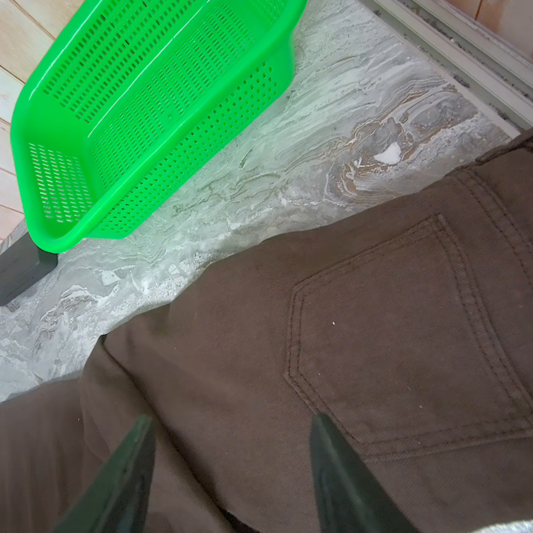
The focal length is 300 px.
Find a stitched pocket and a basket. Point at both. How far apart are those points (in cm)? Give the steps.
Stitched pocket: at (399, 363), depth ~ 19.0 cm
Basket: at (156, 76), depth ~ 42.5 cm
Gap across the image ~ 37.2 cm
Depth gap = 42.5 - 19.0 = 23.5 cm
Total distance = sqrt(gap across the image**2 + depth gap**2) = sqrt(37.2**2 + 23.5**2) = 44.0 cm
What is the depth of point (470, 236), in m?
0.187
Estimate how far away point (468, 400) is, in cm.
17.4
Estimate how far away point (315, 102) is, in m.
0.313
